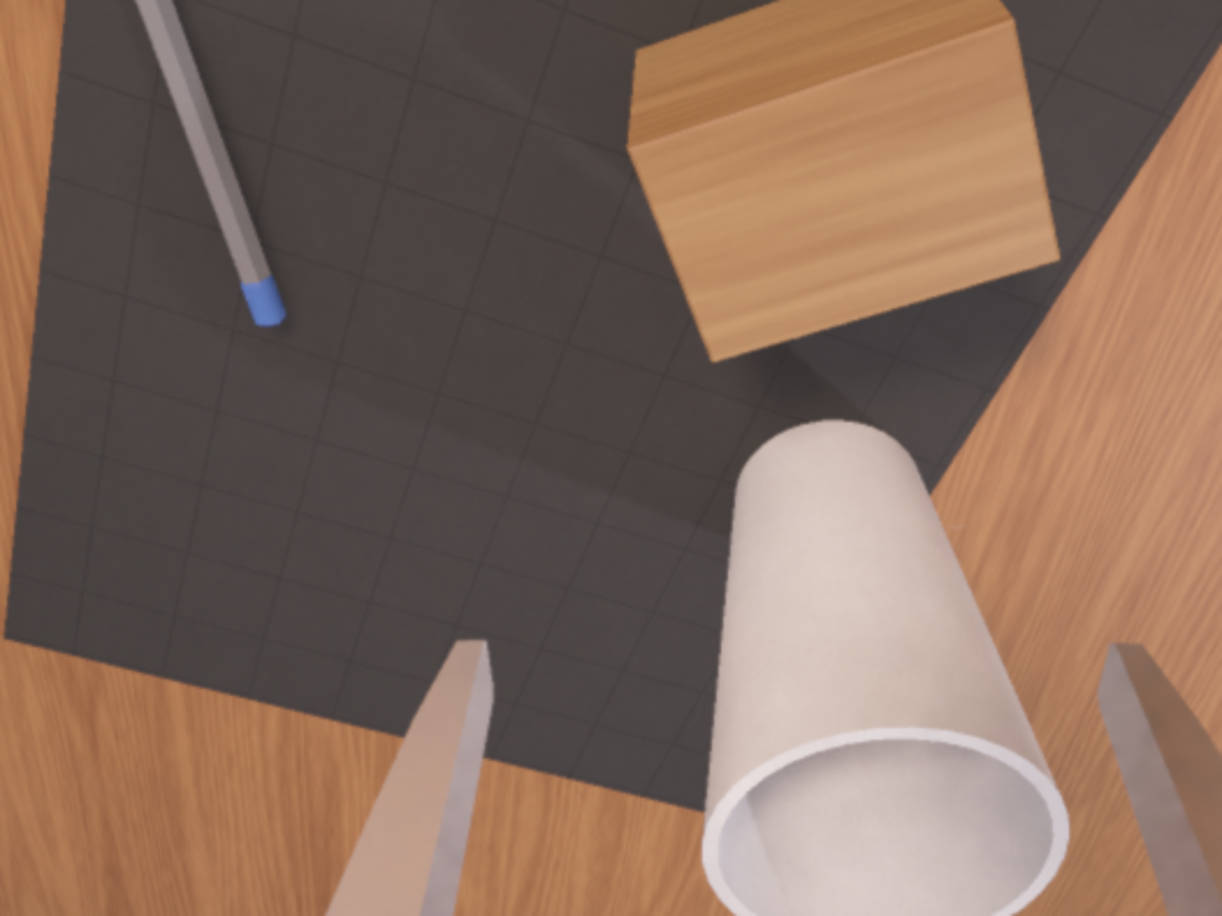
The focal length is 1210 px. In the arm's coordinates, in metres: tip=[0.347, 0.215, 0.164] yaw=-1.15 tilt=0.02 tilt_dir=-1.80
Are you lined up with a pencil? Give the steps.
Pencil: pixel (184, 82)
Going straight down, the gripper lands at: (752, 264)
Error right in the picture: about -0.120 m
Error up in the picture: about 0.019 m
Picture right, in the arm's axes = (cos(yaw), sin(yaw)) = (cos(-1.15), sin(-1.15)) = (0.408, -0.913)
Picture up, in the arm's axes = (-sin(yaw), cos(yaw)) = (0.913, 0.408)
Move = error right * picture right + error up * picture up = -0.120 * (0.408, -0.913) + 0.019 * (0.913, 0.408) = (-0.032, 0.117) m
New position = tip + move = (0.347, 0.215) + (-0.032, 0.117) = (0.315, 0.332) m
Distance to move = sqrt((-0.032)^2 + 0.117^2) = 0.121 m
Lined up (within 0.02 m)? 0.121 >= 0.02, so no
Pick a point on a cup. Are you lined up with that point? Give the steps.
Cup: pixel (863, 664)
Going straight down, the gripper lands at: (752, 264)
Error right in the picture: about 0.021 m
Error up in the picture: about -0.068 m
Picture right, in the arm's axes = (cos(yaw), sin(yaw)) = (cos(-1.15), sin(-1.15)) = (0.408, -0.913)
Picture up, in the arm's axes = (-sin(yaw), cos(yaw)) = (0.913, 0.408)
Move = error right * picture right + error up * picture up = 0.021 * (0.408, -0.913) + (-0.068) * (0.913, 0.408) = (-0.054, -0.047) m
New position = tip + move = (0.347, 0.215) + (-0.054, -0.047) = (0.293, 0.168) m
Distance to move = sqrt((-0.054)^2 + (-0.047)^2) = 0.072 m
Lined up (within 0.02 m)? 0.072 >= 0.02, so no
